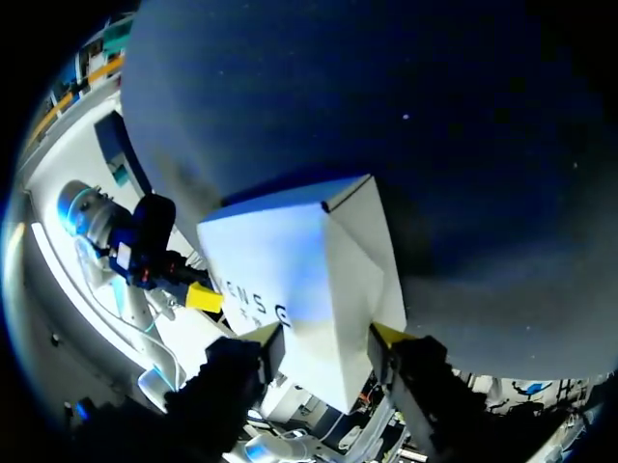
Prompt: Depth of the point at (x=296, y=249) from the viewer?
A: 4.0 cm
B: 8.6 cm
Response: B

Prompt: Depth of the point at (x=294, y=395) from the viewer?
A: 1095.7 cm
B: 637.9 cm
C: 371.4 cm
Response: C

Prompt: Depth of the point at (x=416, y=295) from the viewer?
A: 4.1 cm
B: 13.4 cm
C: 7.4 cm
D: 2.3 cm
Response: B

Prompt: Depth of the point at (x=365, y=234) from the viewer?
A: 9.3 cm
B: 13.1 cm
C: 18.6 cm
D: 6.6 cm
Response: A

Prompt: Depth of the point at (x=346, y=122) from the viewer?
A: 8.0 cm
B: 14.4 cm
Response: A

